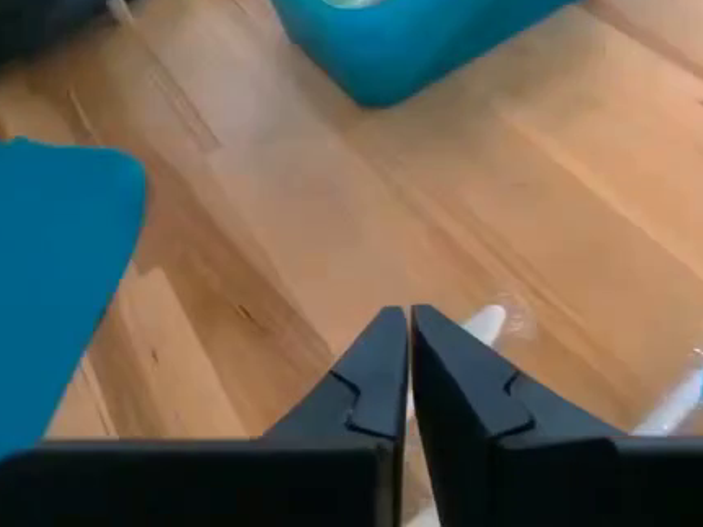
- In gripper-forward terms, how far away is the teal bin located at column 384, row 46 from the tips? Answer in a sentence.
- Ignoring sideways offset, the teal bin is ahead of the fingertips along the gripper's pointing direction by 16.5 cm.
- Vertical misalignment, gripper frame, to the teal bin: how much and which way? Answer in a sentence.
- In tool coordinates, the vertical delta from the gripper's pointing axis to the teal bin is 5.0 cm up.
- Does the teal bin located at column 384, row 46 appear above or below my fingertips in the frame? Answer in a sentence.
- The teal bin located at column 384, row 46 appears above the fingertips in the frame.
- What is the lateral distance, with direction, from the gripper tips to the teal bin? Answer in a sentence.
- For the fingers to line up with the teal bin, the hand should shift 0.2 cm left.
